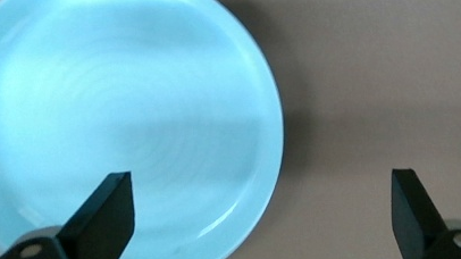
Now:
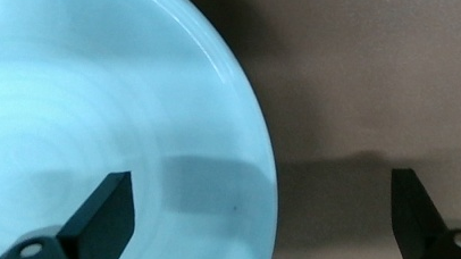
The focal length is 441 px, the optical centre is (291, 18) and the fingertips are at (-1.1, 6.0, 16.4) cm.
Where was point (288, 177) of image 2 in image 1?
[296, 123]
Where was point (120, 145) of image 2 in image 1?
[182, 107]
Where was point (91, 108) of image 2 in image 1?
[164, 83]
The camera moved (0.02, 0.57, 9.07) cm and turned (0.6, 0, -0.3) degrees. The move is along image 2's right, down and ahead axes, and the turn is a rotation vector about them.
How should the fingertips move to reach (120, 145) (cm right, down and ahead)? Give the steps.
In image 1: (182, 107)
Lens distortion: small
Corrected for the turn = (182, 107) rotated by (-0.6, 0, 0.3) degrees = (181, 111)
Disparity in x = 181 - 120 = 61 px
Pixels from centre = 181 - 291 = -110 px
Depth = (focal length * move right - pixels from centre * move ahead) / disparity = (441 * 0.02 - (-110) * 9.07) / 61 = (8.82 - (-997.7)) / 61 = 1006.52 / 61 = 16.5 cm
Right of the camera = (x - centre x) * depth / focal length = (120 - 291) * 16.5 / 441 = -6.4 cm
Down from the camera = (y - centre y) * depth / focal length = (145 - 18) * 16.5 / 441 = 4.8 cm
Offset = (right, down, depth) - fingertips = (-6.4, 4.8, 16.5) - (-1.1, 6.0, 16.4) = (-5.3, -1.2, 0.1) cm
If I closed now, would that point be between the fingertips? no
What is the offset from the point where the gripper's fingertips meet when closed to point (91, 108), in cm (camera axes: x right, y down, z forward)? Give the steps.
In image 1: (164, 83)
Lens distortion: small
Corrected for the turn = (164, 83) rotated by (-0.6, 0, 0.3) degrees = (163, 87)
Disparity in x = 163 - 91 = 72 px
Pixels from centre = 163 - 291 = -128 px
Depth = (focal length * move right - pixels from centre * move ahead) / disparity = (441 * 0.02 - (-128) * 9.07) / 72 = (8.82 - (-1160.96)) / 72 = 1169.78 / 72 = 16.2 cm
Right of the camera = (x - centre x) * depth / focal length = (91 - 291) * 16.2 / 441 = -7.3 cm
Down from the camera = (y - centre y) * depth / focal length = (108 - 18) * 16.2 / 441 = 3.3 cm
Offset = (right, down, depth) - fingertips = (-7.3, 3.3, 16.2) - (-1.1, 6.0, 16.4) = (-6.2, -2.7, -0.2) cm
If I closed now, would that point be between the fingertips? no
